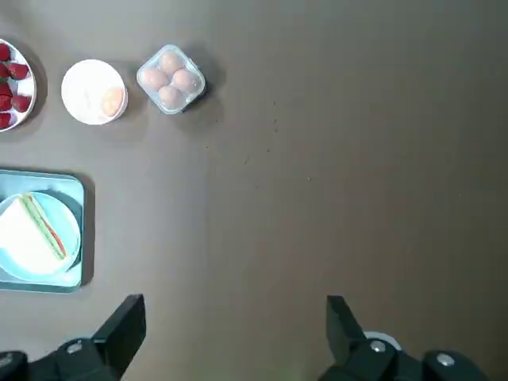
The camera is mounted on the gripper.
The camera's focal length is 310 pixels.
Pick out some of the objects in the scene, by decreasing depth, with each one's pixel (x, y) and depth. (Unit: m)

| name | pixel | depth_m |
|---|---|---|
| light blue tray | [68, 189] | 0.627 |
| light blue plate | [59, 217] | 0.618 |
| white plate | [27, 86] | 0.600 |
| red strawberry | [5, 118] | 0.594 |
| white plate | [83, 85] | 0.590 |
| red strawberry | [21, 103] | 0.590 |
| red strawberry | [18, 71] | 0.588 |
| red strawberry | [5, 105] | 0.587 |
| brown egg | [112, 99] | 0.578 |
| sandwich | [27, 236] | 0.573 |
| clear plastic egg carton | [171, 80] | 0.566 |
| brown egg | [171, 98] | 0.560 |
| brown egg | [186, 81] | 0.560 |
| brown egg | [152, 78] | 0.554 |
| brown egg | [170, 62] | 0.552 |

